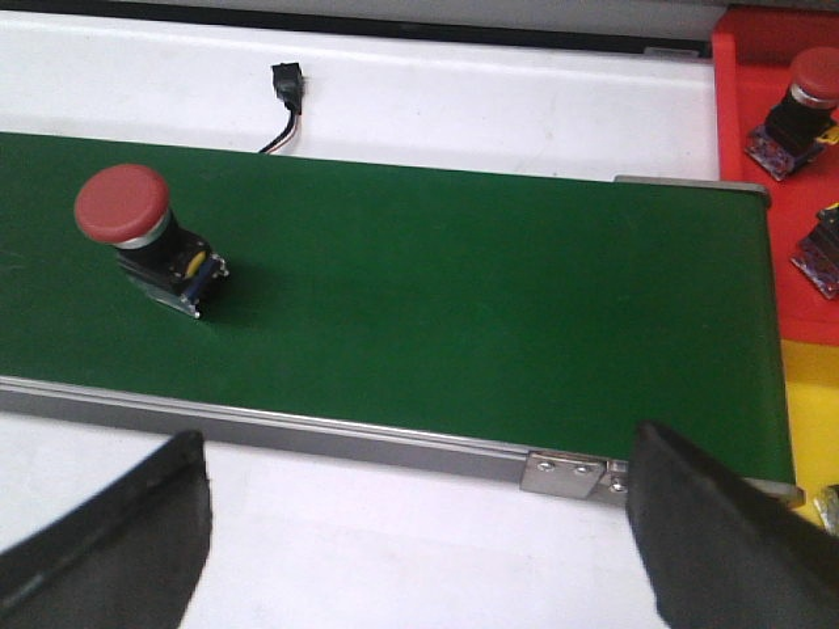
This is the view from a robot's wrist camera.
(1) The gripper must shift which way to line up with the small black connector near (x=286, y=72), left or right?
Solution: Left.
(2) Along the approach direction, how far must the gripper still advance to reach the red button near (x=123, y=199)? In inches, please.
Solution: 6.2 in.
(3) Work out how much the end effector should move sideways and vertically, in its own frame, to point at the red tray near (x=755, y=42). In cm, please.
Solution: 22.5 cm right, 7.9 cm up.
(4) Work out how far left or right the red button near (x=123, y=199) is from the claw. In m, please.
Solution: 0.120 m left.
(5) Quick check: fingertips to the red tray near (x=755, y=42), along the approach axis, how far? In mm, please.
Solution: 379 mm.
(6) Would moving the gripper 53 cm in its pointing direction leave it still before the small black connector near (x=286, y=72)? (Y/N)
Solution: N.
